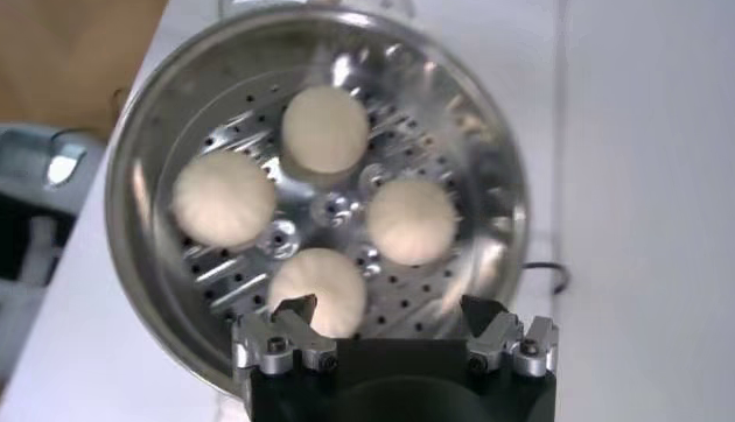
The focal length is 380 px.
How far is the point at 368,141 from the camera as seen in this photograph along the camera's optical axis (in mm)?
364

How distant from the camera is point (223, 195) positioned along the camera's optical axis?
0.900ft

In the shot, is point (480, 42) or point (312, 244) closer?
point (312, 244)

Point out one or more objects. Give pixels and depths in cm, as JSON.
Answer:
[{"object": "steel basket", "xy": [146, 136], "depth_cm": 27.8}]

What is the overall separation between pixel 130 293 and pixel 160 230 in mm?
89

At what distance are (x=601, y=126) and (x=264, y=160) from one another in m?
0.530

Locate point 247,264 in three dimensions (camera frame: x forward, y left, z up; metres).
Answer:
(0.314, 0.098, -0.044)

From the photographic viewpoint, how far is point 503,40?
62.4 centimetres

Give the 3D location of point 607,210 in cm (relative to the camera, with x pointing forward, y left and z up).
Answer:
(55.2, -35.1, 0.1)

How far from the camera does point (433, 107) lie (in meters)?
0.368

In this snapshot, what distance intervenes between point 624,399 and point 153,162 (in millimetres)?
595

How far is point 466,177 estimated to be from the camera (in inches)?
14.48

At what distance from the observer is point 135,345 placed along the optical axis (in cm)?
41.0

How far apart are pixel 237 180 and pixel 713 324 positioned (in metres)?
0.661

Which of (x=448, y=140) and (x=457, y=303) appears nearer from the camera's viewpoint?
(x=457, y=303)

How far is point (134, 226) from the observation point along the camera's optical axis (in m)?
0.263

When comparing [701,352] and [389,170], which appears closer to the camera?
[389,170]

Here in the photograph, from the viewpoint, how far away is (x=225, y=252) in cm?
31.4
